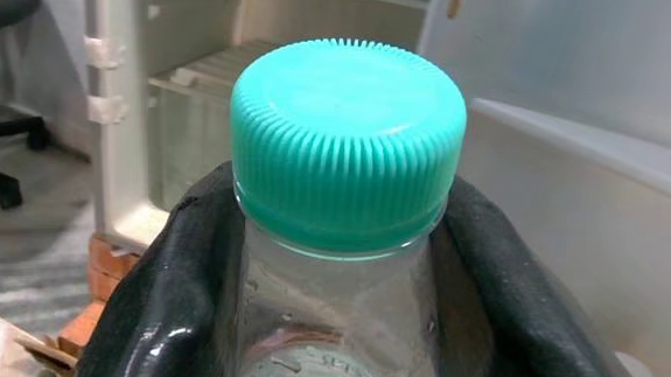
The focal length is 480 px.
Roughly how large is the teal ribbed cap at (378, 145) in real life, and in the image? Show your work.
Real size ≈ 3.2 cm
Opposite edges: (233, 145), (460, 145)
Apparent size = 460 - 233 = 227 px
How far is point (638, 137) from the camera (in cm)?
28.1
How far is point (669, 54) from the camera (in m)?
0.280
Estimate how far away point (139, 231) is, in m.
0.718
